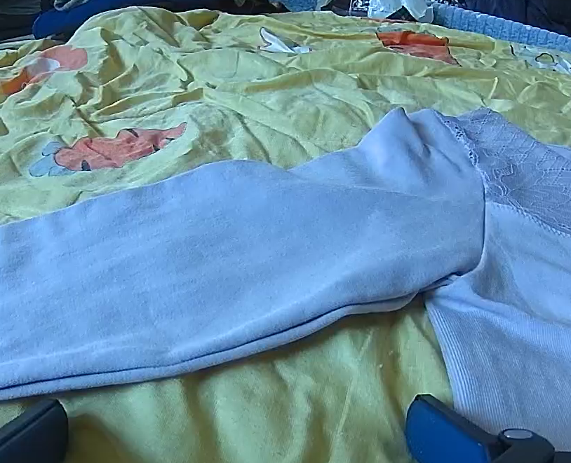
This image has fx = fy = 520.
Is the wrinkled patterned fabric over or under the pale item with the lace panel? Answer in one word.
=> Under
Work out which of the spot at pixel (287, 62) and the spot at pixel (90, 232) is closer to the camera. Format: JSON
=> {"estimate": "spot at pixel (90, 232)"}
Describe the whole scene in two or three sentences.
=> A pale, long-sleeved top with a lace panel is laid out on a wrinkled yellow cloth with orange and white printed shapes. Dark gripper tips show at the bottom corners, and a few other items are partly visible along the top edge.
Can you measure the spot at pixel (557, 27) to the spot at pixel (287, 62)? (in mm) Format: JSON
=> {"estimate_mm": 1240}
I'd like to know the distance between the spot at pixel (194, 363) and the yellow bedspread at (175, 114). (in mm) Format: JSON
=> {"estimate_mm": 223}
For this photo, is the yellow bedspread at (175, 114) or the spot at pixel (262, 451) closer to the camera? Format: JSON
=> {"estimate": "spot at pixel (262, 451)"}
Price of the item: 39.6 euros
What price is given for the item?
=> 39.6 euros
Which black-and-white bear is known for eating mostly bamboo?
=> The giant panda
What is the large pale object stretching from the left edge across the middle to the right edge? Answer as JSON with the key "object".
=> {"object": "long-sleeved top"}
